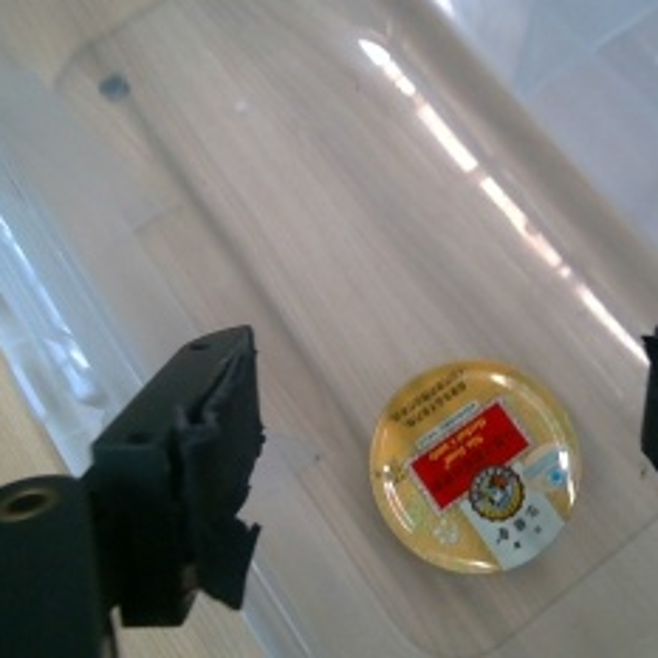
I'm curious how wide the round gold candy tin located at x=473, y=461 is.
The round gold candy tin located at x=473, y=461: about 67 mm.
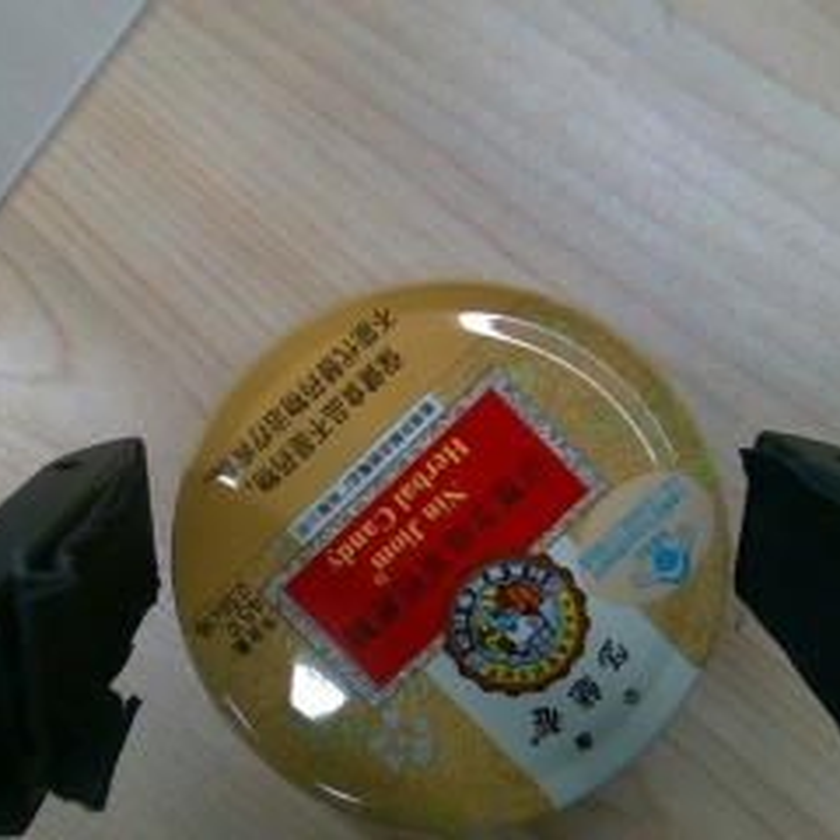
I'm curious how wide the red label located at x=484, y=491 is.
The red label located at x=484, y=491: about 15 mm.
